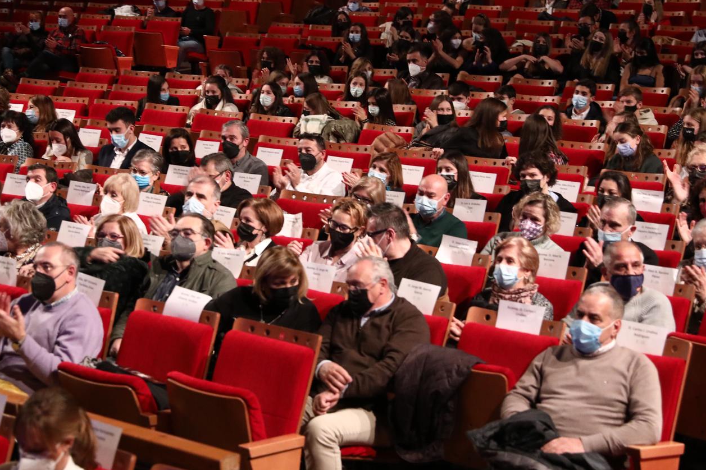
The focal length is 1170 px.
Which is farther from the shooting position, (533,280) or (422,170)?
(422,170)

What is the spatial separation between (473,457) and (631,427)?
1.91 ft

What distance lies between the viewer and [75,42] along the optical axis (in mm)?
11916

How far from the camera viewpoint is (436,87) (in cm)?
1020

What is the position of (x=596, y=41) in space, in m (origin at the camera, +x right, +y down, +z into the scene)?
(2.15, -1.71, 10.40)

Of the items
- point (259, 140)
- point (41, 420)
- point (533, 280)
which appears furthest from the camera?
point (259, 140)

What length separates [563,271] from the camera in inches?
205

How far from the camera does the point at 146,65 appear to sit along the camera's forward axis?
12.2 m

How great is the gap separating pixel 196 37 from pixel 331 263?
7830mm

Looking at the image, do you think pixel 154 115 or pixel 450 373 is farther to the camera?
pixel 154 115

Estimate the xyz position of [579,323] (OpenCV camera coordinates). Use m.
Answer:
(0.74, 0.29, 3.90)

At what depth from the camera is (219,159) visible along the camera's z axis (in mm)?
6680

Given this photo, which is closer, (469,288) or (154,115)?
(469,288)

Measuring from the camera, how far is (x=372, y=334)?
13.9ft

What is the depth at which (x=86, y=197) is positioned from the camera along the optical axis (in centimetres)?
674

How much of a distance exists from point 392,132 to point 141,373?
445 cm

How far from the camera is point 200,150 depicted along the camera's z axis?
7979mm

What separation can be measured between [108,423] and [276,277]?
1.13 m

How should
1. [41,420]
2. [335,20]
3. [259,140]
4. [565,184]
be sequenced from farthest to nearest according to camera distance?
[335,20], [259,140], [565,184], [41,420]

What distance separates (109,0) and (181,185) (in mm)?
8023

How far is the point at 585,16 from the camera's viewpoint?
38.1 ft

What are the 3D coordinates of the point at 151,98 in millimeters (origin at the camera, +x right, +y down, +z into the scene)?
(-1721, -1167, 9871)

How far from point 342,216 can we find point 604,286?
1.58 meters
